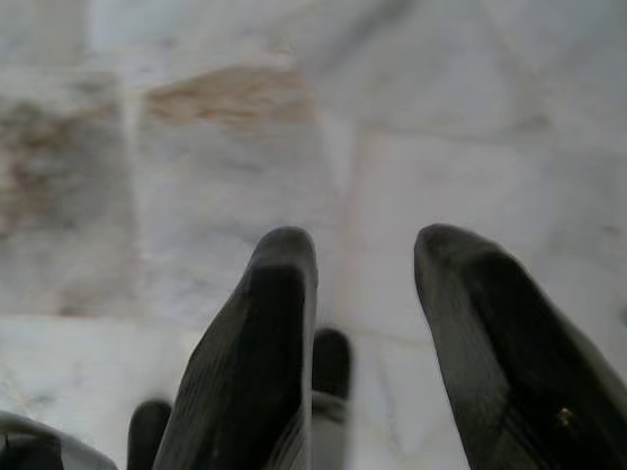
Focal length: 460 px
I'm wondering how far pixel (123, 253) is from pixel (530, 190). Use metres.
Close to 0.702 m.
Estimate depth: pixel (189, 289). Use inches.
It's 27.7 in away.
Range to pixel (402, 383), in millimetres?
It's 648 mm away.
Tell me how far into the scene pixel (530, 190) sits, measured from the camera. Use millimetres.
I'd say 797 mm.
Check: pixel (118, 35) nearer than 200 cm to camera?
Yes.
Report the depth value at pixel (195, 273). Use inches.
About 27.9 in.
